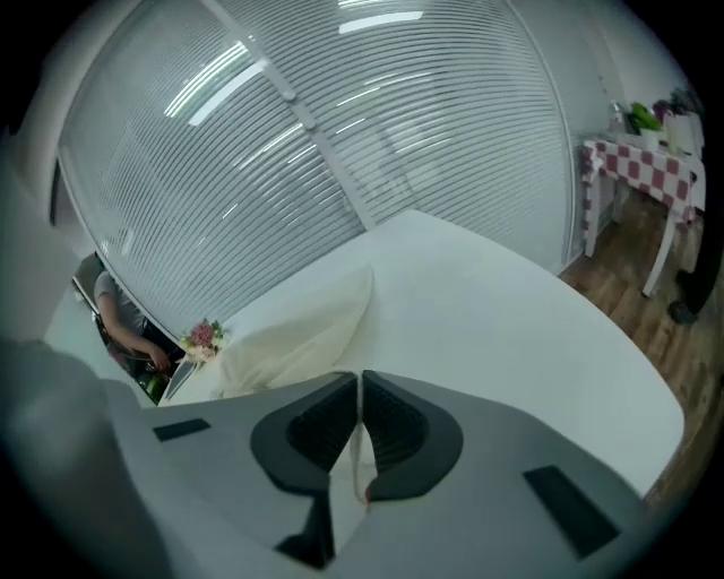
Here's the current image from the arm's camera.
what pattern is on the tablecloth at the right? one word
Checkered
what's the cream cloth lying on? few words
a white tabletop
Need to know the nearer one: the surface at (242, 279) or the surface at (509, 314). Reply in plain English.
The surface at (509, 314) is nearer.
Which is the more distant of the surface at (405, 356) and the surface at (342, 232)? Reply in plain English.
It's the surface at (342, 232).
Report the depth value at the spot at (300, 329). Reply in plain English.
Depth: 267 mm.
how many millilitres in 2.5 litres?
2.5 litres is 2500 millilitres.
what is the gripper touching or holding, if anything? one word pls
Cloth
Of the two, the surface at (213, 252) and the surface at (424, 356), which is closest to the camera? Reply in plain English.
I'd say the surface at (424, 356).
